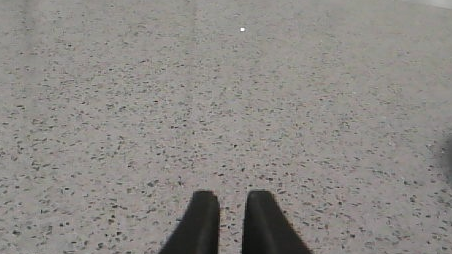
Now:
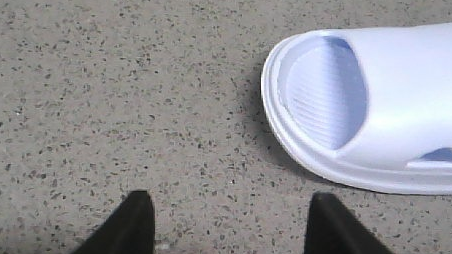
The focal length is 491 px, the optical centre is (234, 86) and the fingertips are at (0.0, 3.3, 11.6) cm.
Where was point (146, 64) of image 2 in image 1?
[346, 128]
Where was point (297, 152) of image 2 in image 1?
out of view
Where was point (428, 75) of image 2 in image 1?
out of view
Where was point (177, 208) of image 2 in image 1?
[393, 220]
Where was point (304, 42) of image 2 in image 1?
out of view
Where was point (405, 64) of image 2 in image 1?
out of view
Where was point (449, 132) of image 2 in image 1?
out of view
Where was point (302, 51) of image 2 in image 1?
out of view
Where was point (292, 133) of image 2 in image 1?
out of view
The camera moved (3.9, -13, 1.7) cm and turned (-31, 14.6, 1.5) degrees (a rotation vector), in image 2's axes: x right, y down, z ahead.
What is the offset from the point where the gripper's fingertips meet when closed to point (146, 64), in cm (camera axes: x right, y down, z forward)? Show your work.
Same point in image 1: (346, 128)
Lens distortion: small
Without the rotation = (346, 128) rotated by (31, -14.6, -1.5) degrees = (218, -155)
Disparity in y = -155 - 64 = -219 px
Pixels from centre = -155 - 86 = -241 px
Depth = (focal length * move down - pixels from centre * move ahead) / disparity = (491 * (-13) - (-241) * 1.7) / (-219) = (-6383 - (-409.7)) / (-219) = -5973.3 / (-219) = 27.3 cm
Right of the camera = (x - centre x) * depth / focal length = (146 - 234) * 27.3 / 491 = -4.9 cm
Down from the camera = (y - centre y) * depth / focal length = (64 - 86) * 27.3 / 491 = -1.2 cm
Offset = (right, down, depth) - fingertips = (-4.9, -1.2, 27.3) - (0.0, 3.3, 11.6) = (-4.9, -4.5, 15.7) cm
If I closed now, would that point be between the fingertips? no
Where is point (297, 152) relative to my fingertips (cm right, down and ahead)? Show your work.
Same point in image 1: out of view, so can't triangulate
Depth by eye: about 23.8 cm
Right of the camera = (x - centre x) * depth / focal length = (297 - 234) * 23.8 / 491 = 3.1 cm
Down from the camera = (y - centre y) * depth / focal length = (152 - 86) * 23.8 / 491 = 3.2 cm
Offset = (right, down, depth) - fingertips = (3.1, 3.2, 23.8) - (0.0, 3.3, 11.6) = (3.1, -0.1, 12.2) cm
If I closed now, would that point be between the fingertips? no
